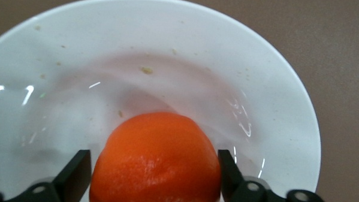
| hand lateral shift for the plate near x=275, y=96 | 3.0 in to the right. |
